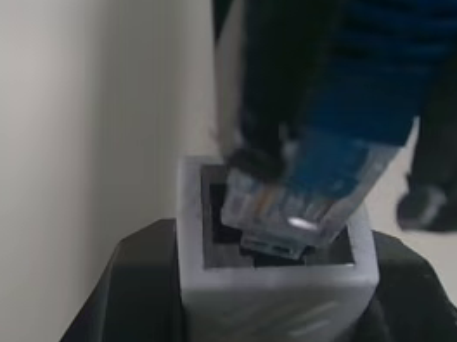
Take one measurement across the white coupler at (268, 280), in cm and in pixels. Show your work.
Physical size ≈ 2.0 cm
Edge pixels: (180, 280), (378, 280)
Size in pixels = 378 - 180 = 198 px
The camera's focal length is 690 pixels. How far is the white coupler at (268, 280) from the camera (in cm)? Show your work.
Distance = focal length · physical size / size in pixels = 690 · 2.0 / 198 = 7.0 cm
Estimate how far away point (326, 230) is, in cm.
6.7
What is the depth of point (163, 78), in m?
0.135
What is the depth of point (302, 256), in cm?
7.1
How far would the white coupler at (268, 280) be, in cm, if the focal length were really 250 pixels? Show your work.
Distance = focal length · physical size / size in pixels = 250 · 2.0 / 198 = 2.5 cm
